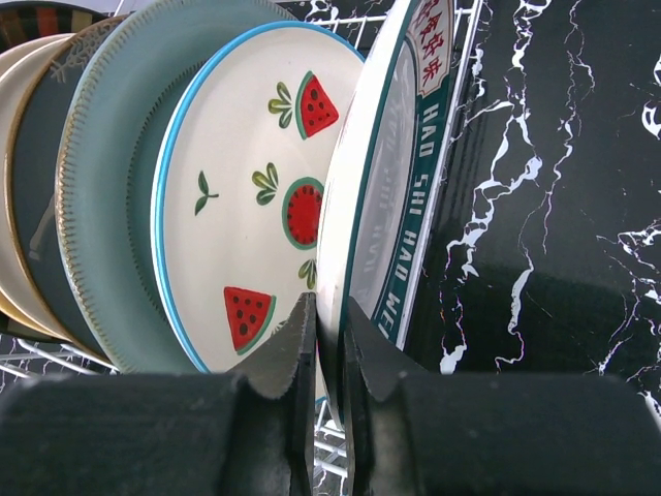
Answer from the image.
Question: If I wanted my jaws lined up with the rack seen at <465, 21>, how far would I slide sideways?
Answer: Maybe 12.3 cm right.

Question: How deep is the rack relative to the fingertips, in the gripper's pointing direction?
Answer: 31.9 cm forward.

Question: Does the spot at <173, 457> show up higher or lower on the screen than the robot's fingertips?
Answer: The spot at <173, 457> is lower in the image.

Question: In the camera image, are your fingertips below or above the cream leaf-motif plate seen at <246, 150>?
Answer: In the camera image, the fingertips are below the cream leaf-motif plate seen at <246, 150>.

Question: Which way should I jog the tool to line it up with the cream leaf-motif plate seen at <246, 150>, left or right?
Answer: Left.

